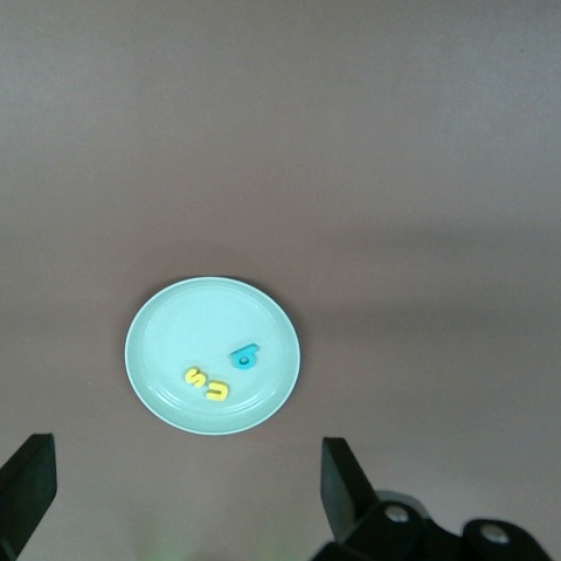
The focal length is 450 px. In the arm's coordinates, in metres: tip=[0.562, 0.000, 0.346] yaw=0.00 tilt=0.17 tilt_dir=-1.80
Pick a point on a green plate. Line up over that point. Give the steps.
Green plate: at (163, 351)
Spot straight below the gripper: (221, 249)
Error right in the image ≈ -0.070 m
Error up in the image ≈ -0.120 m
Image right, in the arm's axes = (cos(yaw), sin(yaw)) = (cos(0.00), sin(0.00)) = (1.000, 0.000)
Image up, in the arm's axes = (-sin(yaw), cos(yaw)) = (0.000, 1.000)
Move = error right × image right + error up × image up = -0.070 × (1.000, 0.000) + (-0.120) × (0.000, 1.000) = (-0.070, -0.120) m
Goal = tip + move = (0.562, 0.000) + (-0.070, -0.120) = (0.492, -0.120) m
Distance to move = √((-0.070)² + (-0.120)²) = 0.139 m
Already lined up (within 0.02 m)? 0.139 ≥ 0.02, so no
